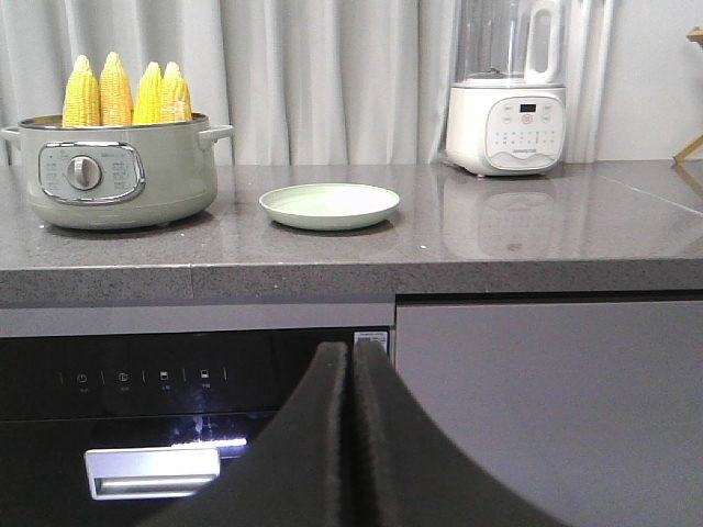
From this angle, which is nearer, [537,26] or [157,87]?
[157,87]

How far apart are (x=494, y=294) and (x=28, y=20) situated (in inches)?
41.73

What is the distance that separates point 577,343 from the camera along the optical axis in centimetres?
66.4

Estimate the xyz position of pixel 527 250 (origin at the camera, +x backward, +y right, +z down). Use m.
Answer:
(-0.646, 0.208, 0.003)

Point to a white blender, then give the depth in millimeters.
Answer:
(506, 92), 981 millimeters

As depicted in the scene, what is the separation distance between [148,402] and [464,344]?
15.25 inches

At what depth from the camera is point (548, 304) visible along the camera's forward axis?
0.643 m

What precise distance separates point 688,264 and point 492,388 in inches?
10.42

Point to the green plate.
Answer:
[331,204]

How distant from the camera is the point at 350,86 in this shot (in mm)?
1172

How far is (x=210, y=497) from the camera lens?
0.063 meters

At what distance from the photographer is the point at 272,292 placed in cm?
61.1

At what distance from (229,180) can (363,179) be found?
10.05 inches

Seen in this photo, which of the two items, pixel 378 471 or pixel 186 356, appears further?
pixel 186 356

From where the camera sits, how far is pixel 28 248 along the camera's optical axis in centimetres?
65.3

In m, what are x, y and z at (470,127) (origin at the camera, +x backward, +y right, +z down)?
(-1.031, 0.224, -0.229)

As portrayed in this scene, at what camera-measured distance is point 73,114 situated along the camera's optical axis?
76.7cm

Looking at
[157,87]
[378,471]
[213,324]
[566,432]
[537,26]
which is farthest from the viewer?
[537,26]

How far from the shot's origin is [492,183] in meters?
0.998
